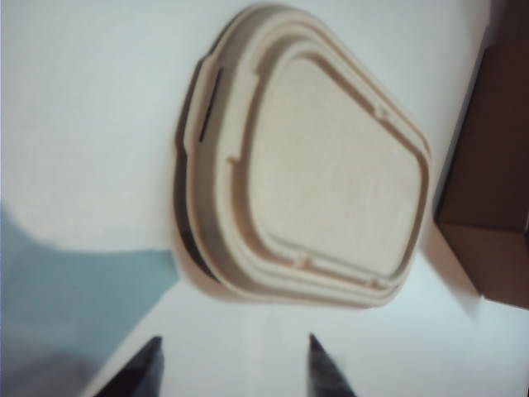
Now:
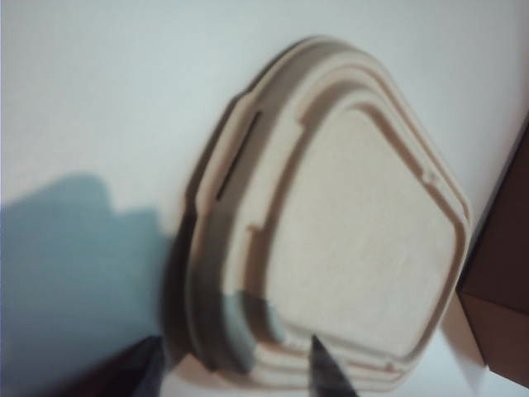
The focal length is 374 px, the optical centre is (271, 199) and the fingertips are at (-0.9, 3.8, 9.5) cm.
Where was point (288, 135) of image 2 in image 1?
[247, 83]
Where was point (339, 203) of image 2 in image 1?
[302, 139]
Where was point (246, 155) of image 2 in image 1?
[217, 104]
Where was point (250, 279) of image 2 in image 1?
[236, 200]
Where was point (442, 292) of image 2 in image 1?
[415, 218]
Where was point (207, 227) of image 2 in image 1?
[196, 162]
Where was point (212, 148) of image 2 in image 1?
[189, 102]
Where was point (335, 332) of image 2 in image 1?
[319, 249]
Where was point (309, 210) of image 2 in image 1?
[277, 146]
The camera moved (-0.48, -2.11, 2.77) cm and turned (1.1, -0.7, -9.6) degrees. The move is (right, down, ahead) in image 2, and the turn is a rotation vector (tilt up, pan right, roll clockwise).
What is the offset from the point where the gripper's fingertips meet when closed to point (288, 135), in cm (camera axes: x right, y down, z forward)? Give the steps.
Match in image 1: (247, 83)
Lens distortion: small
Corrected for the turn = (247, 83) rotated by (-1.1, 0.7, 9.6) degrees = (271, 89)
Disparity in y = 89 - 135 = -46 px
Pixels from centre = 89 - 199 = -110 px
Depth = (focal length · move down - pixels from centre · move ahead) / disparity = (374 · (-2.11) - (-110) · 2.77) / (-46) = (-789.14 - (-304.7)) / (-46) = -484.44 / (-46) = 10.5 cm
Right of the camera = (x - centre x) · depth / focal length = (288 - 271) · 10.5 / 374 = 0.5 cm
Down from the camera = (y - centre y) · depth / focal length = (135 - 199) · 10.5 / 374 = -1.8 cm
Offset = (right, down, depth) - fingertips = (0.5, -1.8, 10.5) - (-0.9, 3.8, 9.5) = (1.4, -5.6, 1.0) cm
Would closing now pinch that exact spot? no
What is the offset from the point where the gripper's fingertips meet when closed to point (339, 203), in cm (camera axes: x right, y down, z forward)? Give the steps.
Match in image 1: (302, 139)
Lens distortion: small
Corrected for the turn = (302, 139) rotated by (-1.1, 0.7, 9.6) degrees = (315, 153)
Disparity in y = 153 - 203 = -50 px
Pixels from centre = 153 - 199 = -46 px
Depth = (focal length · move down - pixels from centre · move ahead) / disparity = (374 · (-2.11) - (-46) · 2.77) / (-50) = (-789.14 - (-127.42)) / (-50) = -661.72 / (-50) = 13.2 cm
Right of the camera = (x - centre x) · depth / focal length = (339 - 271) · 13.2 / 374 = 2.4 cm
Down from the camera = (y - centre y) · depth / focal length = (203 - 199) · 13.2 / 374 = 0.1 cm
Offset = (right, down, depth) - fingertips = (2.4, 0.1, 13.2) - (-0.9, 3.8, 9.5) = (3.3, -3.7, 3.7) cm
Would closing now pinch that exact spot? no
